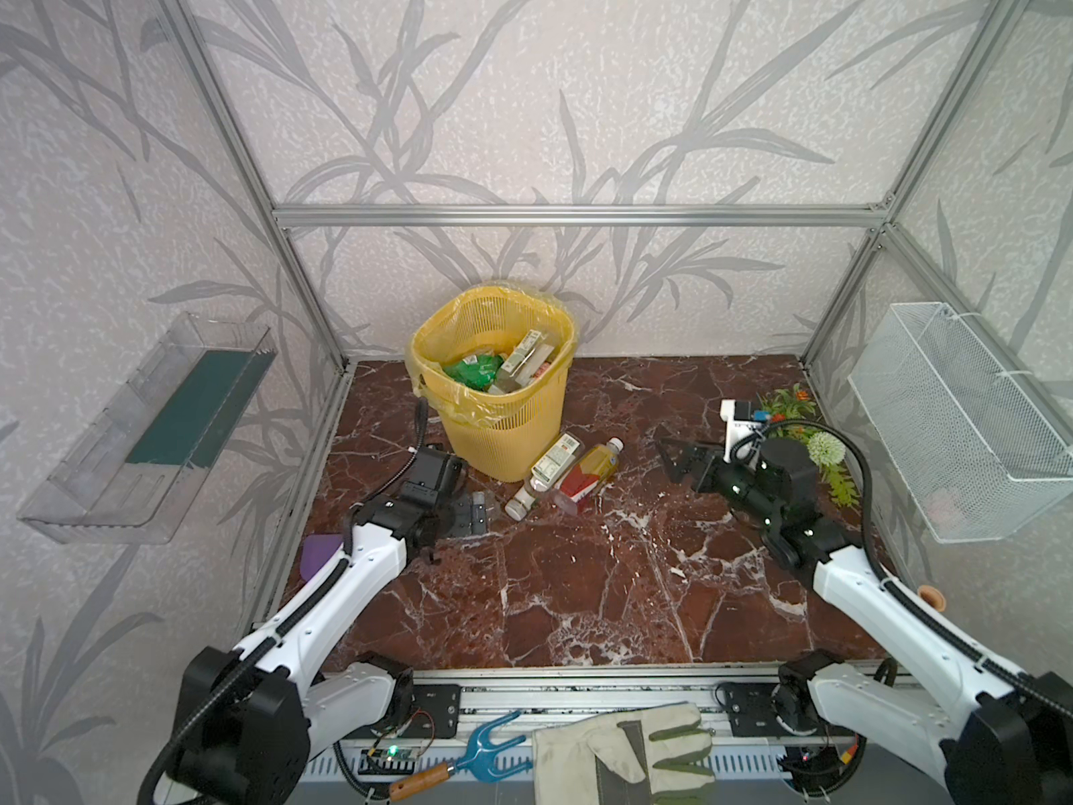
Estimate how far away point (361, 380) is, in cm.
119.7
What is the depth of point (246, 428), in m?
0.918
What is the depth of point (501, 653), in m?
0.810
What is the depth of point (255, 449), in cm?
94.4
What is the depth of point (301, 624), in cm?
44.9
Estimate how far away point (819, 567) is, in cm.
55.9
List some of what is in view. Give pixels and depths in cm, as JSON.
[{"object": "white green work glove", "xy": [624, 757], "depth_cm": 70.5}]
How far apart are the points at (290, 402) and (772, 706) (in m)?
1.063
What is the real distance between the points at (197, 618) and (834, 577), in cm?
92.4
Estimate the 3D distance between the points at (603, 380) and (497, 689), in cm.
68.3
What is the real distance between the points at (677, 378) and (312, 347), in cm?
87.2
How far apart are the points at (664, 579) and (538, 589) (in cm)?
22.8
